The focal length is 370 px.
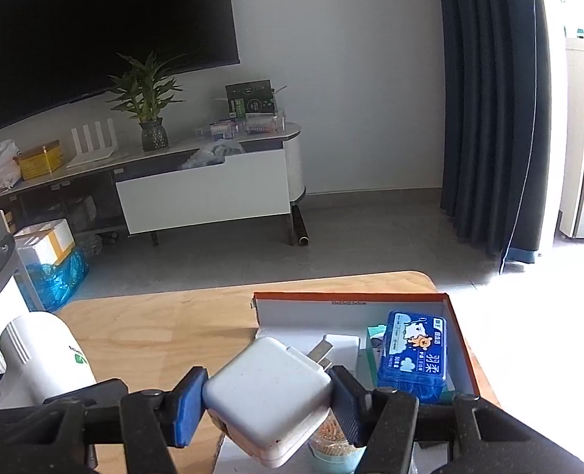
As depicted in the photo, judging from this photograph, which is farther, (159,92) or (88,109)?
(88,109)

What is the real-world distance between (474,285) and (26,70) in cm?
192.6

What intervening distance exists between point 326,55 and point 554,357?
1.29 metres

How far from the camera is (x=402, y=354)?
0.923 ft

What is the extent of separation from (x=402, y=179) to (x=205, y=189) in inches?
35.26

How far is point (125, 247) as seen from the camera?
58.69 inches

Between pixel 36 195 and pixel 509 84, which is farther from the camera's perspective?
pixel 36 195

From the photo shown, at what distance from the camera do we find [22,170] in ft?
4.22

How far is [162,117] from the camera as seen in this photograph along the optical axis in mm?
1301

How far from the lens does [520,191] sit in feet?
3.21

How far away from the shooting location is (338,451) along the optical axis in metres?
0.21

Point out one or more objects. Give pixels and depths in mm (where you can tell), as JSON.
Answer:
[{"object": "white router", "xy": [92, 155], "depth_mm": 1385}, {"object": "yellow box", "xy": [40, 159], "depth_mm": 1288}, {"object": "large dark screen", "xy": [103, 29], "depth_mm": 1188}, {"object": "teal box", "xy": [372, 350]}, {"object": "potted plant", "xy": [148, 99], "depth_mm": 1227}, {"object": "cartoon animal", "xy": [424, 342], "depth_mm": 291}]

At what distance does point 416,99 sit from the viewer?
143.6 centimetres

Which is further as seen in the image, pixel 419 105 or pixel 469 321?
pixel 419 105

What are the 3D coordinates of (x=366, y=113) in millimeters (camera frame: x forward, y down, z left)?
(1477, -515, -310)

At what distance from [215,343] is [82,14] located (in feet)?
4.85

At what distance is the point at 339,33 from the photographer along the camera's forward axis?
1.32 meters

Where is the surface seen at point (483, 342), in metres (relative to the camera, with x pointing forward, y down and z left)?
(0.845, 0.254, -0.494)
